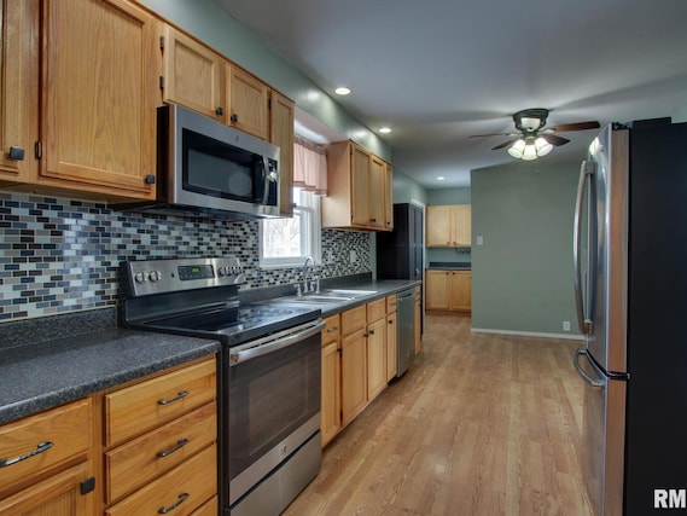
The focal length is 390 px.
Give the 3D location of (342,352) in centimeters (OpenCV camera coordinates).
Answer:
(-1, 60, 246)

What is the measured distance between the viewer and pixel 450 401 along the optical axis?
3161 mm

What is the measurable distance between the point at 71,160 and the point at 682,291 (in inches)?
88.6

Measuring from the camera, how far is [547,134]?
347 cm

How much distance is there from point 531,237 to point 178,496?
5419 mm

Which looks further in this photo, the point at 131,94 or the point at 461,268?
the point at 461,268

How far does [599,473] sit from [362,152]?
2.89 m

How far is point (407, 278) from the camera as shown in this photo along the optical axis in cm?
480

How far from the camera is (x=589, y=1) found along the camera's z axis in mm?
1958

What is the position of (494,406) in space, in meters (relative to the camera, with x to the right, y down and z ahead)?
(1.19, 1.17, 3.06)

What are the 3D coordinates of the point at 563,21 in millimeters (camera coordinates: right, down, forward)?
(1200, -1292, 2122)

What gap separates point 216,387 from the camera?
1460 millimetres

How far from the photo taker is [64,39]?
1.25 m

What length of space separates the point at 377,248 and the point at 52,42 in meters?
3.94

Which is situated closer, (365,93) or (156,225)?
(156,225)

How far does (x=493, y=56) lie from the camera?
2.51 meters

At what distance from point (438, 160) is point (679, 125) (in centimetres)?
391

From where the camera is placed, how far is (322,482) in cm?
206

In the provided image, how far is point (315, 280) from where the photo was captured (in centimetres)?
331

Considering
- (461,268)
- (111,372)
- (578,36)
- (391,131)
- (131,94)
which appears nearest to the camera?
(111,372)

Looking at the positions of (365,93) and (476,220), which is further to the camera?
(476,220)

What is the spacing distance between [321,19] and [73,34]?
4.22ft

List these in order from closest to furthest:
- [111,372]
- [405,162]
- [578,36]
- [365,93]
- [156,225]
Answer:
[111,372] < [156,225] < [578,36] < [365,93] < [405,162]
